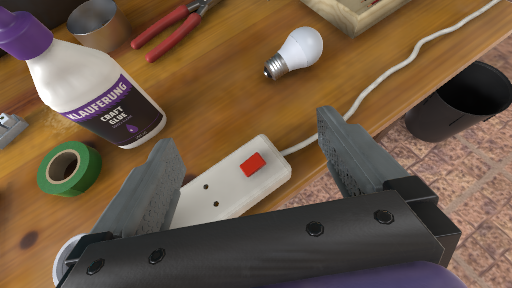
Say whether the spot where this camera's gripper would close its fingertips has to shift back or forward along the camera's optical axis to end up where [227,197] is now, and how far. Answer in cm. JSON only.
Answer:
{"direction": "forward", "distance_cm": 4.8}

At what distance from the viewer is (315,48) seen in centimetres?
25.2

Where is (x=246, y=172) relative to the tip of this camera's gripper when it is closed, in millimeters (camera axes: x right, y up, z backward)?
(-3, -28, -51)

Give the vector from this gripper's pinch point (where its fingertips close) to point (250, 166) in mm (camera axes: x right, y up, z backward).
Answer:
(1, -23, -52)

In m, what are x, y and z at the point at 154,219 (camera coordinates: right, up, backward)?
(-0.049, -0.036, -0.109)

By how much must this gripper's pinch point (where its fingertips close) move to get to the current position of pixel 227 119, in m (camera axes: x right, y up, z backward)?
(-0.028, 0.027, -0.118)

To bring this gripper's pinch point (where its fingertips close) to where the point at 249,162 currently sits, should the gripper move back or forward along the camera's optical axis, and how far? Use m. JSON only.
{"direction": "forward", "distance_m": 0.053}

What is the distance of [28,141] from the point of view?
11.75 inches

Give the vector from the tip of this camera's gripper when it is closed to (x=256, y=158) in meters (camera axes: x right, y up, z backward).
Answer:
(0.006, -0.016, -0.052)

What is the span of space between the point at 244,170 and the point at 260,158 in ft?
0.060

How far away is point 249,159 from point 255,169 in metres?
0.011

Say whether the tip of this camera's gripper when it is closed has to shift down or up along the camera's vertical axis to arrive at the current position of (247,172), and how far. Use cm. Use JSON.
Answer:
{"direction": "down", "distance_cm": 2.8}

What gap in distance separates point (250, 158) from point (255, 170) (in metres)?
0.012

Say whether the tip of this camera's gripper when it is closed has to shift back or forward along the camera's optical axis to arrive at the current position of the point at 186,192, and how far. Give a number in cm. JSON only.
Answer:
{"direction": "forward", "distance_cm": 5.5}

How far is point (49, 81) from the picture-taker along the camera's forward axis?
0.171m

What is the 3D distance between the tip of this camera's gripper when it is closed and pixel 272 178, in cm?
6.3

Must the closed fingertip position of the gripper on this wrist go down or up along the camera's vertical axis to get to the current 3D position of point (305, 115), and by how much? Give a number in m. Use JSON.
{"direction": "up", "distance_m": 0.030}

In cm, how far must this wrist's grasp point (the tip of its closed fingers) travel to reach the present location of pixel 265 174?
6.1

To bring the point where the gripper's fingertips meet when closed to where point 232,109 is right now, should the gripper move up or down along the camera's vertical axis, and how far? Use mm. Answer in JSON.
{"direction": "up", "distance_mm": 40}

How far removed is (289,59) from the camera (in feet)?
0.850
